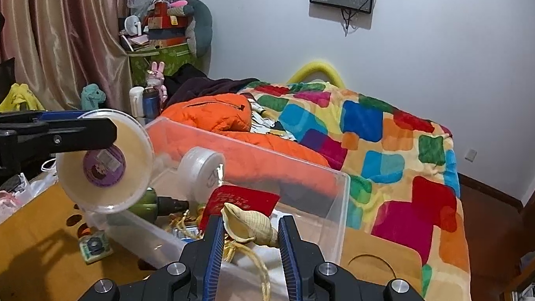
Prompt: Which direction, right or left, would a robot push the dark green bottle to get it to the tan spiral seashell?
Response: Right

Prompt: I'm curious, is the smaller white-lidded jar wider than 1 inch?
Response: Yes

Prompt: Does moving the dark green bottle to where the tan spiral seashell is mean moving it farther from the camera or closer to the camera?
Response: Closer

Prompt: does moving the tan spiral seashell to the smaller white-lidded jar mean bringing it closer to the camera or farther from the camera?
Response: Farther

